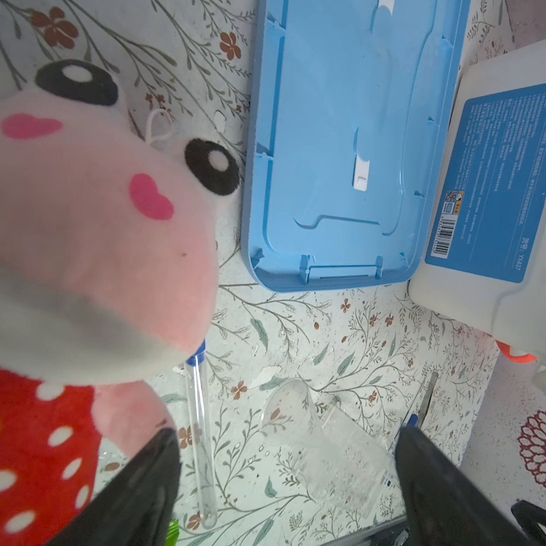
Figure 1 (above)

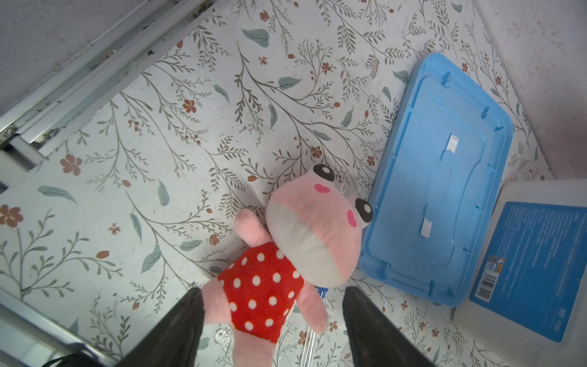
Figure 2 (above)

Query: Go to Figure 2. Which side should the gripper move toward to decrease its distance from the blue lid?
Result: Right
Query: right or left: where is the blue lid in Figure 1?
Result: Right
